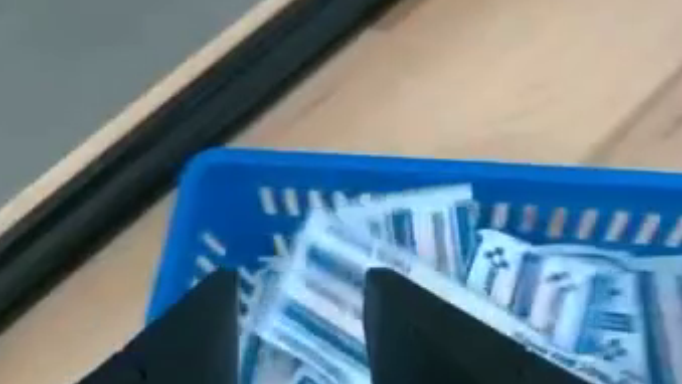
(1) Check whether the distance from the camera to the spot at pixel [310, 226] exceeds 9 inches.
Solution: no
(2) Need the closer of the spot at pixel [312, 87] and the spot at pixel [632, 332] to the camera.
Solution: the spot at pixel [632, 332]
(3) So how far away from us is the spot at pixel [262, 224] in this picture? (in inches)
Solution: 7.3 inches
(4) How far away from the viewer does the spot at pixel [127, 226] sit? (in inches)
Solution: 9.4 inches
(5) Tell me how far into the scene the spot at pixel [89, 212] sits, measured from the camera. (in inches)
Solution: 8.9 inches
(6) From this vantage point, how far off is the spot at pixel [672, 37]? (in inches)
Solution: 10.1 inches
